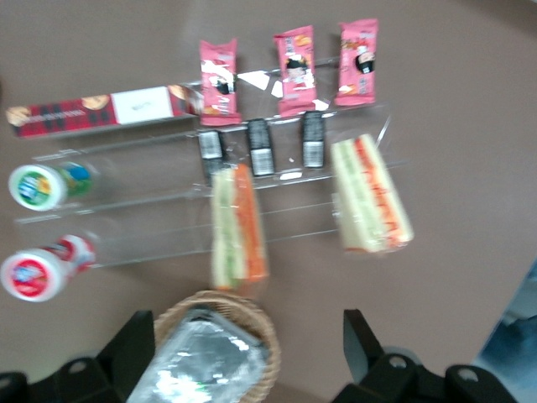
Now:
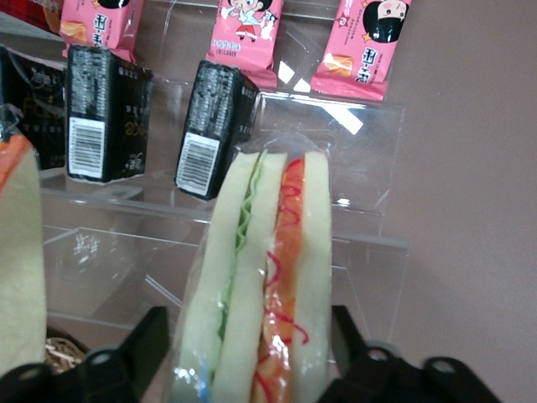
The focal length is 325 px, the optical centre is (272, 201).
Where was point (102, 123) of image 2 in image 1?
[268, 149]
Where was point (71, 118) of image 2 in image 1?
[252, 151]
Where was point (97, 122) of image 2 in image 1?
[265, 149]
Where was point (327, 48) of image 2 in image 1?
[340, 83]
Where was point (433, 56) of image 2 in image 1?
[390, 66]
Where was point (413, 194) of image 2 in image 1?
[401, 142]
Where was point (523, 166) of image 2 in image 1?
[454, 110]
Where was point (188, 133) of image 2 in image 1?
[305, 142]
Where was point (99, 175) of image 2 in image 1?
[270, 172]
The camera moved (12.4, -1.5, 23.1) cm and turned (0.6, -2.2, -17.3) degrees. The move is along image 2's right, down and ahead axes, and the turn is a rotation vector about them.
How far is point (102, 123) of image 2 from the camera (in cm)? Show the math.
Same point in image 1: (268, 149)
Lens distortion: small
With the camera's turn undone = (268, 149) rotated by (-0.6, 2.2, 17.3) degrees = (295, 155)
Disparity in x = 295 − 102 = 193 px
Pixels from centre = 295 − 272 = 23 px
Depth = (focal length × move right − pixels from centre × move ahead) ÷ disparity = (325 × 12.4 − 23 × 23.1) ÷ 193 = (4030 − 531.3) ÷ 193 = 3498.7 ÷ 193 = 18.1 cm
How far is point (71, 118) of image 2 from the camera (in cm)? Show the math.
Same point in image 1: (252, 151)
Lens distortion: small
With the camera's turn undone = (252, 151) rotated by (-0.6, 2.2, 17.3) degrees = (280, 153)
Disparity in x = 280 − 71 = 209 px
Pixels from centre = 280 − 272 = 8 px
Depth = (focal length × move right − pixels from centre × move ahead) ÷ disparity = (325 × 12.4 − 8 × 23.1) ÷ 209 = (4030 − 184.8) ÷ 209 = 3845.2 ÷ 209 = 18.4 cm
